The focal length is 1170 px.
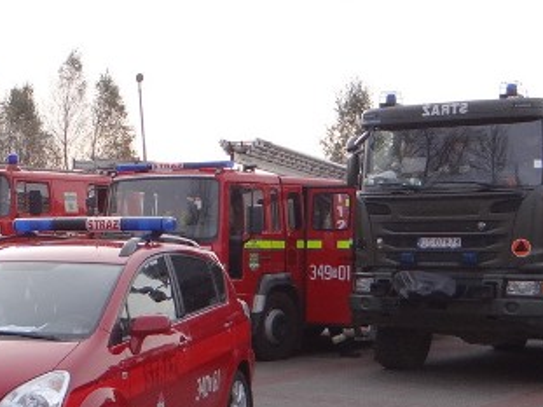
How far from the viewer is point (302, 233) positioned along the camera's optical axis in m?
16.3

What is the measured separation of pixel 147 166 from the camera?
15.4 metres

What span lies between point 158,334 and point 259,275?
8.24m

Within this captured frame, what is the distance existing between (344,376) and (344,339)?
4.88m

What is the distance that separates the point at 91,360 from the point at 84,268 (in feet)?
3.45

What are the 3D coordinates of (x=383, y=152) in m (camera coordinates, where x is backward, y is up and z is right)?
(-13.66, 0.57, 1.26)

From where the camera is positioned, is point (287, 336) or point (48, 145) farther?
point (48, 145)

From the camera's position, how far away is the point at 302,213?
16.4 m

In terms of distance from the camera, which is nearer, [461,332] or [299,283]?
[461,332]

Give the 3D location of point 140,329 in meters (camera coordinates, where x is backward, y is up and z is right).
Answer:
(-6.68, -0.72, -0.75)

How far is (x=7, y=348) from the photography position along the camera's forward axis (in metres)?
6.35

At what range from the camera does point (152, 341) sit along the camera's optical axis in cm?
715

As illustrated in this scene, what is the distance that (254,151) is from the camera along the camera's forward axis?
62.0 feet

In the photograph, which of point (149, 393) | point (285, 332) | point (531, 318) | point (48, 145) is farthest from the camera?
point (48, 145)

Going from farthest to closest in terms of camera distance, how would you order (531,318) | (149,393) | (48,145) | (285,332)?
(48,145)
(285,332)
(531,318)
(149,393)

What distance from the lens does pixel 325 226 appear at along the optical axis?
16.4 m

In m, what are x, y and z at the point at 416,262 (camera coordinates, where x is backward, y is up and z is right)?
(-13.29, -0.67, 1.60)

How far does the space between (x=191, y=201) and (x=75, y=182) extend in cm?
517

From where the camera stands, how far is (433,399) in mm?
12317

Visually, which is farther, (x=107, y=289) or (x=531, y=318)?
(x=531, y=318)

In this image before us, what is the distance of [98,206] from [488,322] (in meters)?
6.23

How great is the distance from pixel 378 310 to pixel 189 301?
228 inches

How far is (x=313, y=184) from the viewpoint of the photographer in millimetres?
16675
